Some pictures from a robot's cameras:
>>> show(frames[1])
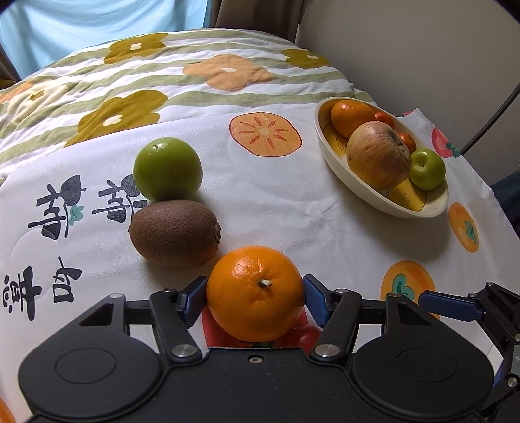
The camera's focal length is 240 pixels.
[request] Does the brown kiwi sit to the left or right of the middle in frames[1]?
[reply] left
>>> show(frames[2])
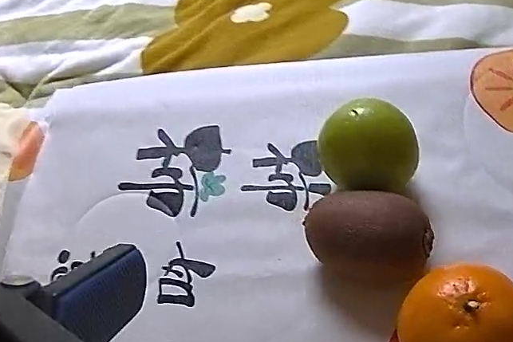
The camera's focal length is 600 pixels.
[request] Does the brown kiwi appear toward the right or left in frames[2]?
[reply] right
